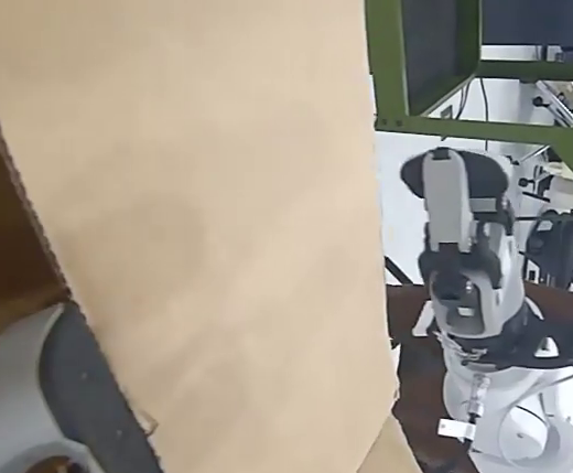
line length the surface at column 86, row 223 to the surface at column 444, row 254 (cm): 22
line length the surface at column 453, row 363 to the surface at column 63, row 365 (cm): 32
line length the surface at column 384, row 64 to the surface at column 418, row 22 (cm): 15
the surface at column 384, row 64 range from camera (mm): 864
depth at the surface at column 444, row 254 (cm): 29
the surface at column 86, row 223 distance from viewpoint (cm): 11
